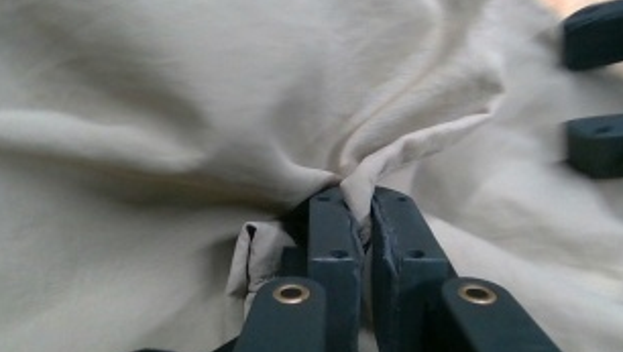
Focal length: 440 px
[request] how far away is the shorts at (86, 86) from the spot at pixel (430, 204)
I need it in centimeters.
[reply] 10.3
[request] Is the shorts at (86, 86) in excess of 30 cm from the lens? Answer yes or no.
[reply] No.
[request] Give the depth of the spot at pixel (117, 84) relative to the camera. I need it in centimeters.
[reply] 11.7
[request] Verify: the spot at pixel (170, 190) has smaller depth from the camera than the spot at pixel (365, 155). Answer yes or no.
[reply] Yes.
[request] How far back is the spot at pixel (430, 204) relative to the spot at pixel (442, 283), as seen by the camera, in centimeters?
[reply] 6.2
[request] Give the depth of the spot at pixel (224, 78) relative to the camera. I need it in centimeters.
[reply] 12.3
